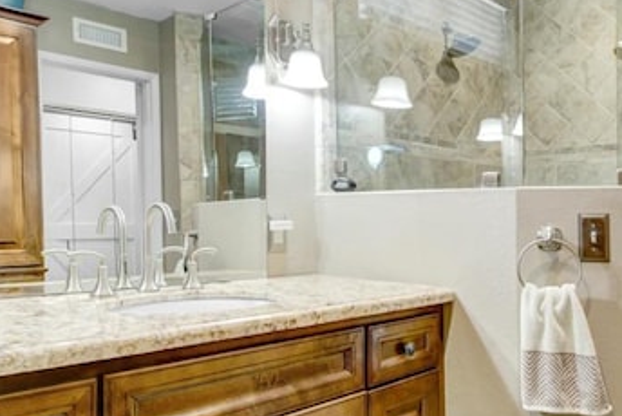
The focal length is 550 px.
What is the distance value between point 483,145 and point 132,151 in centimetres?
130

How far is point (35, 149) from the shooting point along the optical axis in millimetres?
1591

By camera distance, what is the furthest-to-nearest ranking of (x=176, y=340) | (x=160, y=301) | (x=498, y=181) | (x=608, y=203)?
(x=498, y=181)
(x=160, y=301)
(x=608, y=203)
(x=176, y=340)

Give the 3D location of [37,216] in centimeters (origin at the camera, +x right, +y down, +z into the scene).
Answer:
(-71, 2, 160)

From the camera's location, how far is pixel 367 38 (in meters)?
2.32

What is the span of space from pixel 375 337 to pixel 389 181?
2.96ft

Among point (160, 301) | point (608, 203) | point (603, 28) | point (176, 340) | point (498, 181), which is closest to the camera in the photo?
point (176, 340)

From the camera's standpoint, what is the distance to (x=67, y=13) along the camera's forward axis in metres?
1.65

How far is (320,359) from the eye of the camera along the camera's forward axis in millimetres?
1305

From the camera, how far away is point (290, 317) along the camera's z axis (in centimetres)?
121

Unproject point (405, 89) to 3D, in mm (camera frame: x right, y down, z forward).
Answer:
(421, -513, 2379)

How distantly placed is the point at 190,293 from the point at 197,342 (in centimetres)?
65

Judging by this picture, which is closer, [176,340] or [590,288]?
[176,340]

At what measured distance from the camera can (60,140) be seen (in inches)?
64.3

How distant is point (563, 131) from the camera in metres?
2.45

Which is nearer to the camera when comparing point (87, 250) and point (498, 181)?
point (87, 250)

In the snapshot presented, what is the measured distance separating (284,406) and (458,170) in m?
1.26

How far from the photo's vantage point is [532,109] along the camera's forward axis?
2.38m

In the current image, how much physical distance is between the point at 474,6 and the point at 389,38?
17.5 inches

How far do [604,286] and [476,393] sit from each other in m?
0.48

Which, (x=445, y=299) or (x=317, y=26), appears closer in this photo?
(x=445, y=299)

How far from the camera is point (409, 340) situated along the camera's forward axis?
59.2 inches

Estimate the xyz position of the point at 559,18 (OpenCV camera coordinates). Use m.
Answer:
(1.20, -0.91, 2.52)
